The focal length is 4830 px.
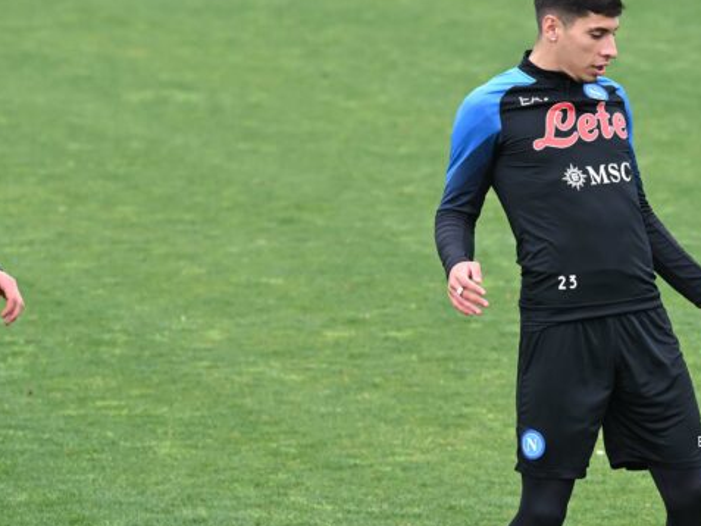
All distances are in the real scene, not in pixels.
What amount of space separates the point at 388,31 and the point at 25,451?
72.1 ft

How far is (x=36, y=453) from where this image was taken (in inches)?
860

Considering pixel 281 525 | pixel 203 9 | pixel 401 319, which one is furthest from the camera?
pixel 203 9

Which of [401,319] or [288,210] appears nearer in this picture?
[401,319]

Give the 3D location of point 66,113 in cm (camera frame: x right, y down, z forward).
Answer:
(-220, -115, 3743)

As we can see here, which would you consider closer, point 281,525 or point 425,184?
point 281,525

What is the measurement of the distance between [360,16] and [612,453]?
97.0 feet

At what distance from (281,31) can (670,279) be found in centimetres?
2770

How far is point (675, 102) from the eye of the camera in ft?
127

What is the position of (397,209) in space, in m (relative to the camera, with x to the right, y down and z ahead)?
(0.31, -0.36, 31.98)

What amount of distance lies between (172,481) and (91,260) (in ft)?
27.4

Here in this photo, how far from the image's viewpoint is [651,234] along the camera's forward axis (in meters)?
15.7

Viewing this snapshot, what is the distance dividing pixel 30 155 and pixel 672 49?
9.25 metres

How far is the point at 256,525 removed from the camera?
19.7m

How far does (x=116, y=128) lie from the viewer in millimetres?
36516

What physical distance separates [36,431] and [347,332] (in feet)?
12.8

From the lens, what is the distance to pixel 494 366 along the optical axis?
25.0 meters

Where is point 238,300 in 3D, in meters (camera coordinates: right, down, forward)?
(-0.64, 0.21, 27.49)

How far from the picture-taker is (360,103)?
126ft

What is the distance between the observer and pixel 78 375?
2448cm

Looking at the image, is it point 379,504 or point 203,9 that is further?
point 203,9

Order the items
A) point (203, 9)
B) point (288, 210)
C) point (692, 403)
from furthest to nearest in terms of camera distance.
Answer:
point (203, 9) → point (288, 210) → point (692, 403)

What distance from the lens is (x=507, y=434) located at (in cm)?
2247
